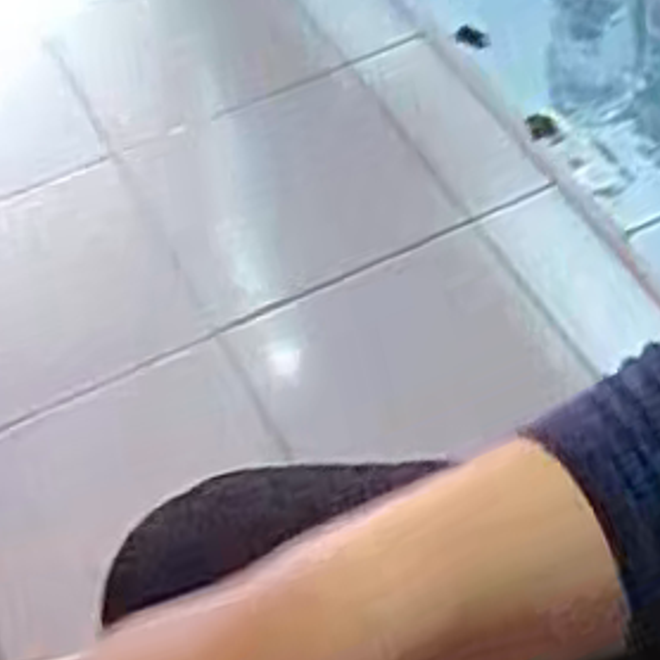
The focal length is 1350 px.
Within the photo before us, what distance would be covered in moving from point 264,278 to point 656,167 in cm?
60.4

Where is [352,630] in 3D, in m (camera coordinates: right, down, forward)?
(0.007, 0.086, 0.396)

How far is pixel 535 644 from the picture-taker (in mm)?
409

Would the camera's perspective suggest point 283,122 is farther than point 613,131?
Yes

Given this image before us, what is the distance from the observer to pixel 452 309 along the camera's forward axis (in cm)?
155.3

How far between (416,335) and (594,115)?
34.1 centimetres

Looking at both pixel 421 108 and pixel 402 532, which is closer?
pixel 402 532

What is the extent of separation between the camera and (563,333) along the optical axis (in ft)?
4.988

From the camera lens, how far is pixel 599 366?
1541 millimetres

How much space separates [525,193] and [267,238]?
363mm

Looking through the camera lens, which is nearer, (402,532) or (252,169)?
(402,532)

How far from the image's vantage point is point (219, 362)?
4.669 feet

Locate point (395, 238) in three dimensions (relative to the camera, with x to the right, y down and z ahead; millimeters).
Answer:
(86, -120, 1764)

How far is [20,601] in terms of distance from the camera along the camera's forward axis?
1.420m

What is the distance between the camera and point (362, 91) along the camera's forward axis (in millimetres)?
1650

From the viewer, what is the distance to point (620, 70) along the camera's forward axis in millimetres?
1316

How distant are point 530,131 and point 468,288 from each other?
22.3 cm

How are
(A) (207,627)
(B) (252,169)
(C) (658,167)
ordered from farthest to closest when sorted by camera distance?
(B) (252,169)
(C) (658,167)
(A) (207,627)

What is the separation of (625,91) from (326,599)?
103.7 cm

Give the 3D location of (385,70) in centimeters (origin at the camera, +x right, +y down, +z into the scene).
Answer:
(6.9, -32.1, 164.8)

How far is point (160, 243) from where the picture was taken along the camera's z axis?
1.615 meters

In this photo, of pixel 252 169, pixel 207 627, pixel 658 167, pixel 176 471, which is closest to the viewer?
pixel 207 627

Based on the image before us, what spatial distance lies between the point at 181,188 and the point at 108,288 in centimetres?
14.6
